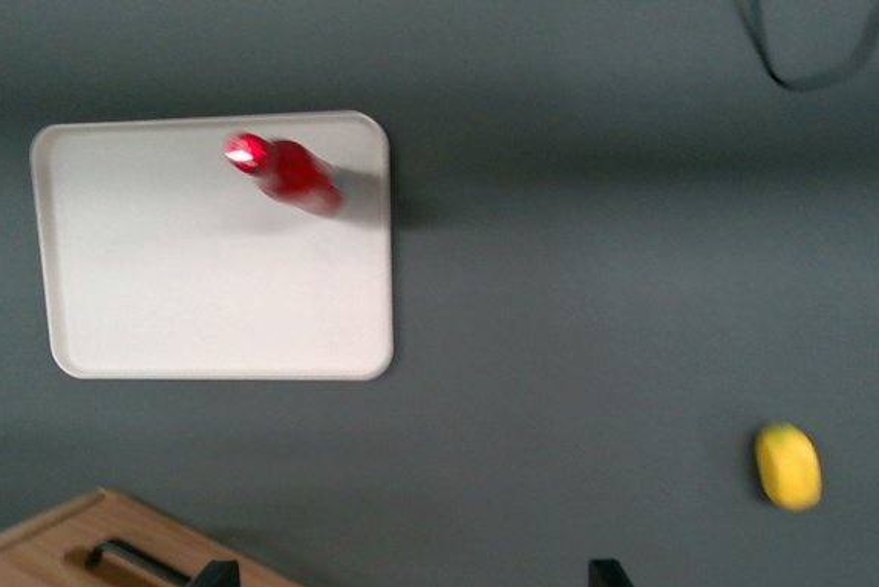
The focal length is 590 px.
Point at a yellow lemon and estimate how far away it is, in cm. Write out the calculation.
Pixel: (789, 466)
Endpoints: (779, 423), (797, 510)
Span in the image = sqrt((797 - 779)^2 + (510 - 423)^2) = 89 px
Real span: about 8.5 cm
Depth = focal length * real span / span in the image = 590 * 8.5 / 89 = 56.3 cm
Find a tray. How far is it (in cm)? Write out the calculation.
Pixel: (210, 291)
Endpoints: (39, 254), (390, 245)
Span in the image = sqrt((390 - 39)^2 + (254 - 245)^2) = 351 px
Real span: about 38.1 cm
Depth = focal length * real span / span in the image = 590 * 38.1 / 351 = 64.0 cm
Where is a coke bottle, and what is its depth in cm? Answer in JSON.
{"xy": [288, 170], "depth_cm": 46.1}
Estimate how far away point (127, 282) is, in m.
0.627
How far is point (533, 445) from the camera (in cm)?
61.5
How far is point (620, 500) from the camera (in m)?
0.615
